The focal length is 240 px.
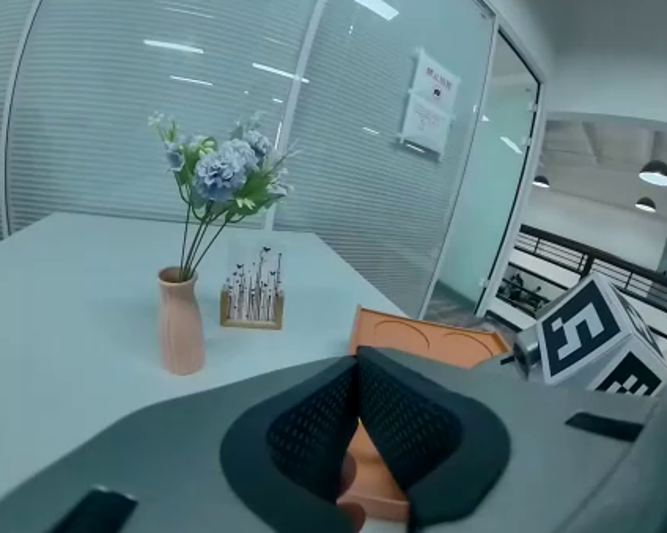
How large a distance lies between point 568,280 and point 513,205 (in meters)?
1.140

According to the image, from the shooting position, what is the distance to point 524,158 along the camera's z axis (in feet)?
5.220

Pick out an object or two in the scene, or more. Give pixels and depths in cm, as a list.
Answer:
- box (417, 337): 34.5 cm

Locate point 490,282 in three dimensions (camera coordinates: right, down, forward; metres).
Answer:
(1.490, 0.190, 2.006)

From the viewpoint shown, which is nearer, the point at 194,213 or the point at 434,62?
the point at 194,213

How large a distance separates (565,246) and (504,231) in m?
0.804

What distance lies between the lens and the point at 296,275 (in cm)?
61.4

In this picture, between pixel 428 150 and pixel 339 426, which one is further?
pixel 428 150

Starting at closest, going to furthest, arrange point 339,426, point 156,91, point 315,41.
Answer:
point 339,426
point 156,91
point 315,41

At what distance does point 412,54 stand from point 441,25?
0.311m

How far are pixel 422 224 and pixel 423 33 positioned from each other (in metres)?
1.050

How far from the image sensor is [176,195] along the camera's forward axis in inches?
29.79

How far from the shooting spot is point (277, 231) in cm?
93.1

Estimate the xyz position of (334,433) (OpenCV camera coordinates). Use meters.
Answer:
(-0.001, 0.064, 0.084)

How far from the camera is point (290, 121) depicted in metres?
0.790

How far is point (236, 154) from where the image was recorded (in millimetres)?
200

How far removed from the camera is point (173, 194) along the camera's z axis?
75.0cm

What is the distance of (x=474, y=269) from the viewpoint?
6.329 feet
